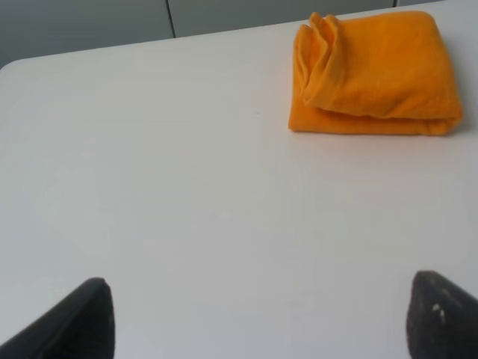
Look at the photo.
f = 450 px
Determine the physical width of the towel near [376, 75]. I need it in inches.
6.5 inches
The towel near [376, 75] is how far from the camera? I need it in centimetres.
46.9 centimetres
